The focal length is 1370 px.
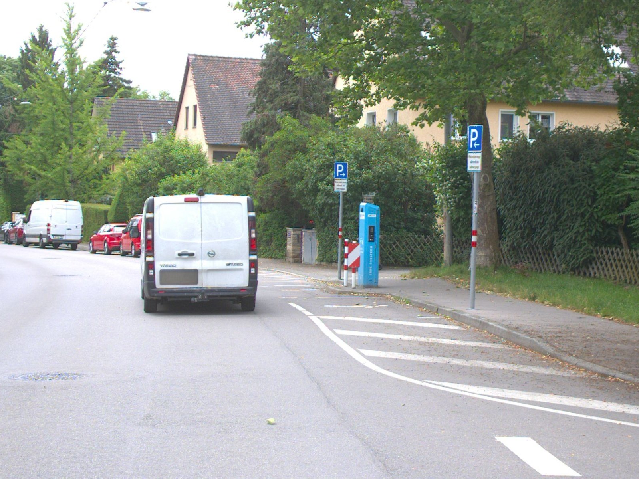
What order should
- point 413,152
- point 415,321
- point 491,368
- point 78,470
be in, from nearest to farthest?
point 78,470
point 491,368
point 415,321
point 413,152

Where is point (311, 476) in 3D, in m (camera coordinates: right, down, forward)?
(-0.05, 1.42, 8.23)

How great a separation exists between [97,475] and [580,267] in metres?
23.7

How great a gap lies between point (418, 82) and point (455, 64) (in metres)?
1.41

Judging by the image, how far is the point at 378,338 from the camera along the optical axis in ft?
60.0

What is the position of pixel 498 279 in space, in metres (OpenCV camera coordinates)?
(3.79, 0.84, 29.01)

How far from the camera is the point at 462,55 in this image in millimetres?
29559

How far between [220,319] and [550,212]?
41.5 feet

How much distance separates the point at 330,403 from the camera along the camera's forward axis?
1162cm

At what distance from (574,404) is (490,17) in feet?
51.8

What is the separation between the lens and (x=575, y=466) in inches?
351

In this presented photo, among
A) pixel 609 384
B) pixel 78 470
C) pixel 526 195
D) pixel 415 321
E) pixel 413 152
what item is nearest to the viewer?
pixel 78 470

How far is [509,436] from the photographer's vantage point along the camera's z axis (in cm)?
1007

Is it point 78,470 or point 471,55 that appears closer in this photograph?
point 78,470

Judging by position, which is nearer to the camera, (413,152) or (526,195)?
(526,195)

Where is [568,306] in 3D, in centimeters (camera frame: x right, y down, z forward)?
(421, 113, 2326)

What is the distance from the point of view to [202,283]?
21454 millimetres

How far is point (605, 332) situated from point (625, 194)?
39.4 ft

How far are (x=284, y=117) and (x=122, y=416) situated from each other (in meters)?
37.6

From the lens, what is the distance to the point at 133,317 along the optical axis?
2140 centimetres

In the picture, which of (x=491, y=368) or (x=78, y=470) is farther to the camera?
(x=491, y=368)

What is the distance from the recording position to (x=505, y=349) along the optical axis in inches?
671

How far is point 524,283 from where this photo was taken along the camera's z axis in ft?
91.3
